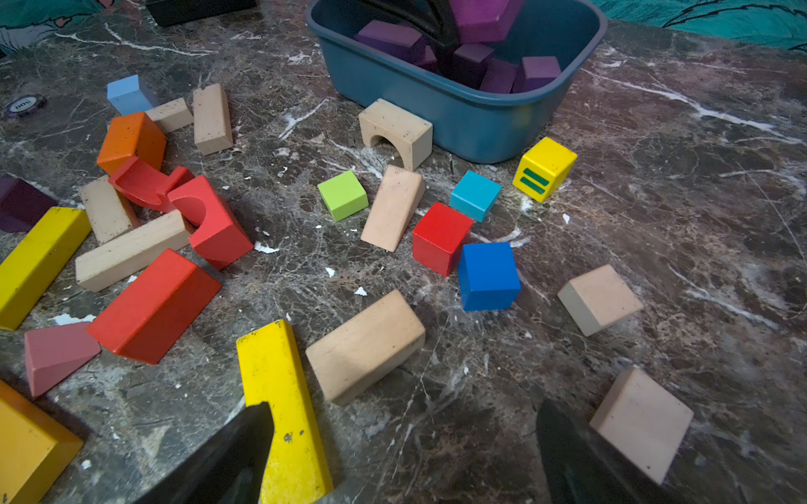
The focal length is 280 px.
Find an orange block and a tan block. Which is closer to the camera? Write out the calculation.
Orange block: at (135, 137), depth: about 24.6 cm
Tan block: at (376, 340), depth: about 15.1 cm
Compare the depths: 15.1 < 24.6
Answer: tan block
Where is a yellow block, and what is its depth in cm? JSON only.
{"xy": [298, 481], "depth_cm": 13.4}
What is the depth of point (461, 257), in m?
0.179
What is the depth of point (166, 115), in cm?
28.6
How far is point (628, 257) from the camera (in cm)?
19.9
